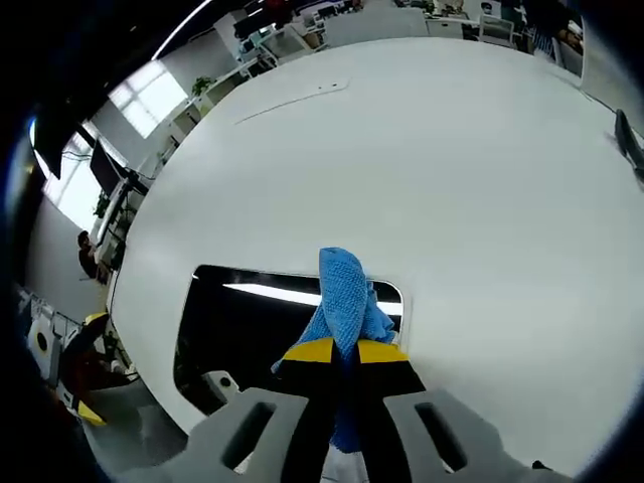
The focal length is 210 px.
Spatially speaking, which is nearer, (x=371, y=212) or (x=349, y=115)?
(x=371, y=212)

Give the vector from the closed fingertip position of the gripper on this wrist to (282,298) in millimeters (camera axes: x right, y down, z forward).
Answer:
(-52, -13, 34)

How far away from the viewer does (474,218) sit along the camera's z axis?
143 millimetres

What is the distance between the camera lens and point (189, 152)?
1.620ft

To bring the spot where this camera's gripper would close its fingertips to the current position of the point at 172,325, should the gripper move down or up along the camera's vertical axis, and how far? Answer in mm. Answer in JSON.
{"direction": "down", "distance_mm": 49}

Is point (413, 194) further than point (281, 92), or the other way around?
point (281, 92)

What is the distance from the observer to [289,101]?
37.8 centimetres

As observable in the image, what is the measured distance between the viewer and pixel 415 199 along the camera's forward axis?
16.9 centimetres

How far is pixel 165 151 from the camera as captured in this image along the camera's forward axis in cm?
335.0

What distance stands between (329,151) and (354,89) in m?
0.198

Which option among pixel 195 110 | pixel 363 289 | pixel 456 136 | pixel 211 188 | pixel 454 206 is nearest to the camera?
pixel 363 289

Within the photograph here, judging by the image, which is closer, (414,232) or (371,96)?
(414,232)

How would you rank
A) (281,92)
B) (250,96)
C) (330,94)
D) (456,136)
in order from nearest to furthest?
(456,136) < (330,94) < (281,92) < (250,96)

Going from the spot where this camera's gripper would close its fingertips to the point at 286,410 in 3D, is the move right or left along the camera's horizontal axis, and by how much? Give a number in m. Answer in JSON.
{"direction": "left", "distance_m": 0.026}

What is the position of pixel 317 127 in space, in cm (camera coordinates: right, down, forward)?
(-2.3, -17.2, 27.6)

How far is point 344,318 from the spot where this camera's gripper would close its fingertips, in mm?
31

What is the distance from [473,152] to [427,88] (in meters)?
0.186

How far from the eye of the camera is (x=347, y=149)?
0.228 m

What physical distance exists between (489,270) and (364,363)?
11.4 centimetres

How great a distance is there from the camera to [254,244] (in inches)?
8.16

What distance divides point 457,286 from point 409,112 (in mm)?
233

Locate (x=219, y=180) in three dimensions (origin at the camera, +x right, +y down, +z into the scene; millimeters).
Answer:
(-189, -107, 305)

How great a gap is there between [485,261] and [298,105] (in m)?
0.409

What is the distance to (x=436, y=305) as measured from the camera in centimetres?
12.7

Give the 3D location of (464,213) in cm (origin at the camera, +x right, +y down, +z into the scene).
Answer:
(10.7, -2.5, 14.8)

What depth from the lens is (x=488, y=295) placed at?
0.115 m

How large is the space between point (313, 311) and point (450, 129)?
244 mm
